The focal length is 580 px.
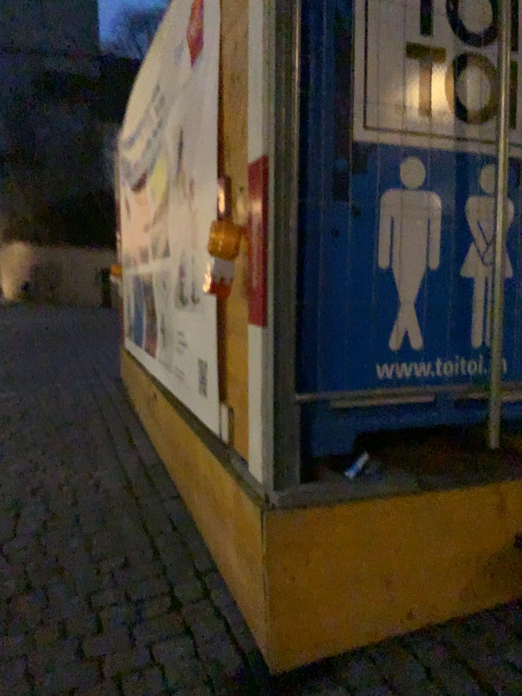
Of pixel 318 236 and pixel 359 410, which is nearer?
pixel 318 236

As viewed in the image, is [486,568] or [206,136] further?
[206,136]

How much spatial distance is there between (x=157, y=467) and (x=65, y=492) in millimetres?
556

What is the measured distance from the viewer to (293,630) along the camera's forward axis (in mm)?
1773

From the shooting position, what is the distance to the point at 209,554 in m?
2.44

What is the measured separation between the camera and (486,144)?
2.01 meters

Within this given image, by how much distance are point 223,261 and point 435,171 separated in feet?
2.55

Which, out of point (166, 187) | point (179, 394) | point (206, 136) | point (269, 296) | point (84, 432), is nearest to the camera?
point (269, 296)

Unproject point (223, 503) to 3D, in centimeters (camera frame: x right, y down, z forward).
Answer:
(-14, 60, 215)

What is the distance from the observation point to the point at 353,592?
5.99ft

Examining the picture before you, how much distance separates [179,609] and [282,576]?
0.56 meters

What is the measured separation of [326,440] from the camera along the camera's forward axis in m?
1.96

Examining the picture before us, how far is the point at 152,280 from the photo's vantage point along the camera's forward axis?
388cm

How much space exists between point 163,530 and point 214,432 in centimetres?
72

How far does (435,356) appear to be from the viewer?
203 cm

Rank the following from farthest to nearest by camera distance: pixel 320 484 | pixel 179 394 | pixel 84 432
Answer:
pixel 84 432
pixel 179 394
pixel 320 484

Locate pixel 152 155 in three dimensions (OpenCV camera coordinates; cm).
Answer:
(-70, -121, 379)

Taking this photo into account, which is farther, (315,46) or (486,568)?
(486,568)

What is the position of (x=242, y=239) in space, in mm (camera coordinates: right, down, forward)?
(-59, -332, 1904)

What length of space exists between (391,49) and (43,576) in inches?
92.5

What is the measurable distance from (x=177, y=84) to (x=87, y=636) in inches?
97.9

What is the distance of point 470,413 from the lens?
2.09 m

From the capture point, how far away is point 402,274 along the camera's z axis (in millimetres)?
1953
